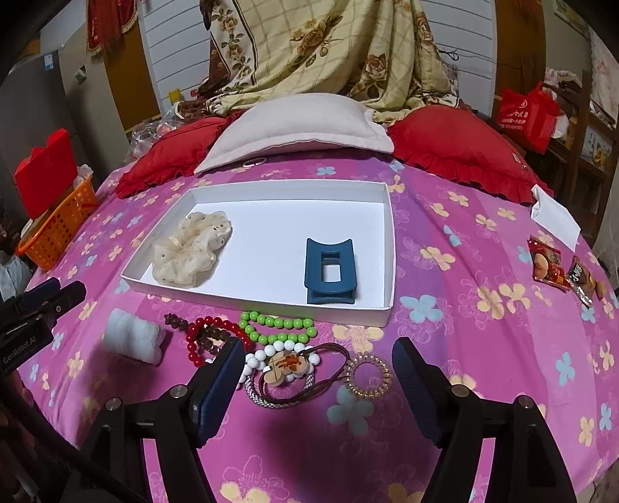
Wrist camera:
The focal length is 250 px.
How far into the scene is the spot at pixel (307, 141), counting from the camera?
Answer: 452 mm
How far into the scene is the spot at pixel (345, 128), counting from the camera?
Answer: 443 mm
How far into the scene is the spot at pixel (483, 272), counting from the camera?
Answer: 223 mm
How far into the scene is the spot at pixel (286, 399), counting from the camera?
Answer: 165 mm
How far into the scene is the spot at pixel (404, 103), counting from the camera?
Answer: 860 mm
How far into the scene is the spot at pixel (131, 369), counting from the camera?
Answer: 199 mm
